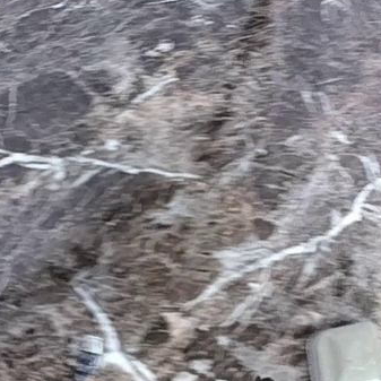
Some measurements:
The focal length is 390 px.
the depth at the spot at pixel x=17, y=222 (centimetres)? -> 22.4 centimetres
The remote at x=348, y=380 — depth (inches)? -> 7.8 inches
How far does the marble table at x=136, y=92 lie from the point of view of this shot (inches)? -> 11.2 inches
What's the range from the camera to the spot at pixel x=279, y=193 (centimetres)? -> 26.9 centimetres
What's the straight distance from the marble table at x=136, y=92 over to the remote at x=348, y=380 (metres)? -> 0.246 metres
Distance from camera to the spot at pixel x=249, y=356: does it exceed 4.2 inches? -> yes
